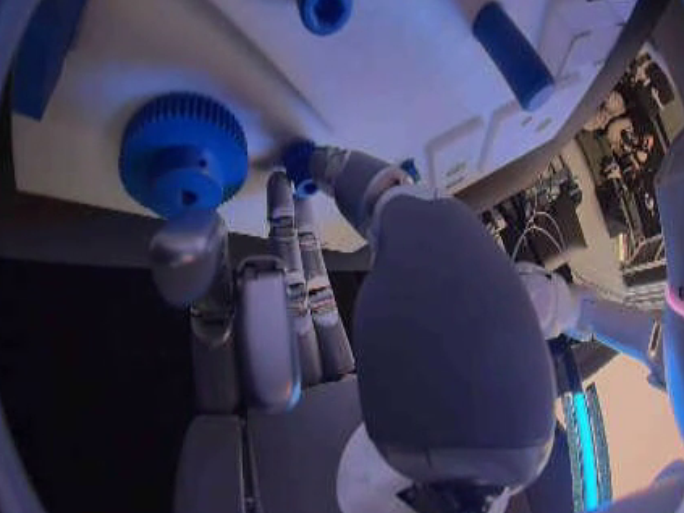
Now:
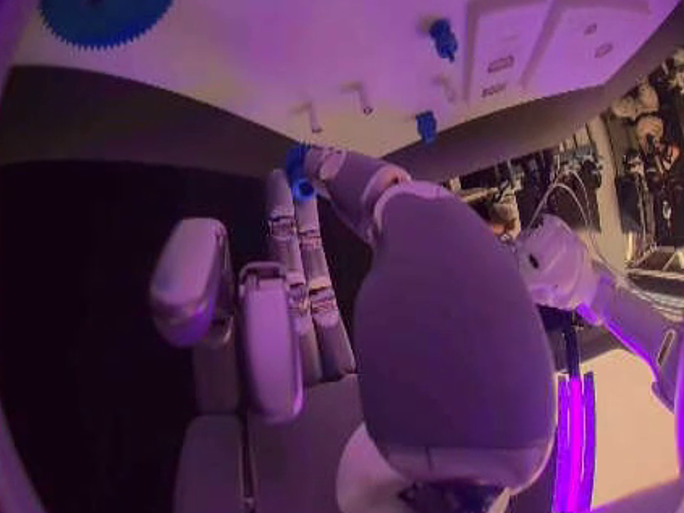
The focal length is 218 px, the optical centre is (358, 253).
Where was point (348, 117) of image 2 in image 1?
[342, 226]
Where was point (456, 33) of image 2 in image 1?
[419, 161]
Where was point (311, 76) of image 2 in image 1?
[315, 210]
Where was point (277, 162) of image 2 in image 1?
hidden
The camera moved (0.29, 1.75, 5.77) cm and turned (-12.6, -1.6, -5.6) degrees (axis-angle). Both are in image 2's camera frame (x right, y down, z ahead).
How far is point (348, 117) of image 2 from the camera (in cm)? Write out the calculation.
Match in image 1: (342, 226)
Lens distortion: too large to triangulate
Depth ≈ 18.3 cm
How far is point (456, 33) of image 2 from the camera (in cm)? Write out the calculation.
Match in image 1: (419, 161)
Lens distortion: too large to triangulate
Depth ≈ 10.8 cm
